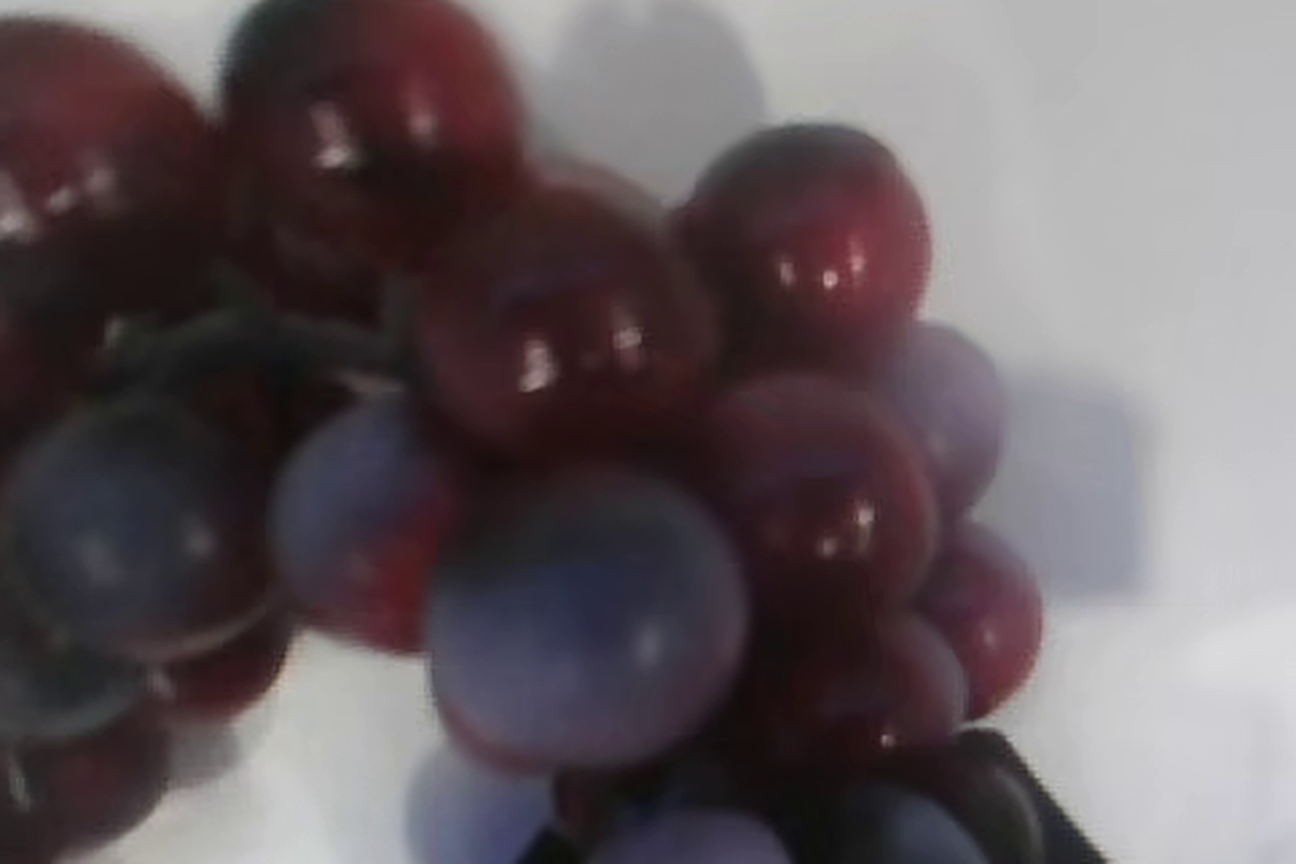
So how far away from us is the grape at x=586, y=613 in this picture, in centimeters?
7.4 cm
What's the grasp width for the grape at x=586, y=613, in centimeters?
1.9 cm
